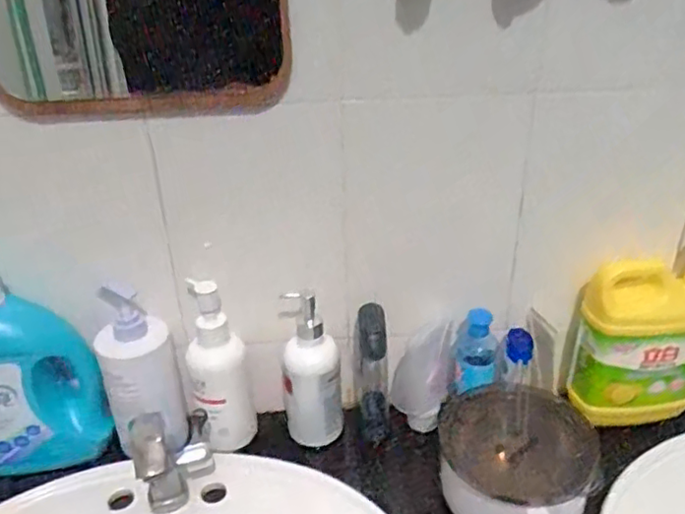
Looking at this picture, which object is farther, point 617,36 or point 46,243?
point 46,243

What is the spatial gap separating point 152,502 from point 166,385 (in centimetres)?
12.4

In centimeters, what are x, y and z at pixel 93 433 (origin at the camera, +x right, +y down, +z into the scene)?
(-29.0, 20.6, 72.3)

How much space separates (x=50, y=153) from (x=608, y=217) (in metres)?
0.622

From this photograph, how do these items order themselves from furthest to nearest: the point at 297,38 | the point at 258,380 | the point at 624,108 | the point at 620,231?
the point at 258,380
the point at 620,231
the point at 624,108
the point at 297,38

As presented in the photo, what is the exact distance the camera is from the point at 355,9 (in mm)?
558

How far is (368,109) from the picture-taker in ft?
2.087

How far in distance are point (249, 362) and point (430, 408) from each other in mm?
232

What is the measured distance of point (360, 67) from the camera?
1.943 ft

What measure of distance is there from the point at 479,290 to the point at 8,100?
55.6 centimetres

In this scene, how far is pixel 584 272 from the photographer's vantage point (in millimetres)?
740

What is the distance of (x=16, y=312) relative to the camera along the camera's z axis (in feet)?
2.216

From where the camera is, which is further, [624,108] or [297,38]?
[624,108]

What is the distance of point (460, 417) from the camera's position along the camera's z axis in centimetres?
66.1

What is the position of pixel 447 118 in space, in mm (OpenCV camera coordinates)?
(110, -145, 653)

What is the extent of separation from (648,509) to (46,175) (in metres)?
0.757

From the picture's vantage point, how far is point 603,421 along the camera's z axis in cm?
75.3

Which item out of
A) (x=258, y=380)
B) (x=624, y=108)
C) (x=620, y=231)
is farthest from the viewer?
(x=258, y=380)

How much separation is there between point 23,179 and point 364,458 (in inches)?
20.52

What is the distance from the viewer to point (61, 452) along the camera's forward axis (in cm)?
72.8

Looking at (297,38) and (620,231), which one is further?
(620,231)

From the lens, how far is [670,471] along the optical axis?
0.692m

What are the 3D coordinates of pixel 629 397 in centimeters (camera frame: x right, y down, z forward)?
(33.6, 16.4, 72.8)
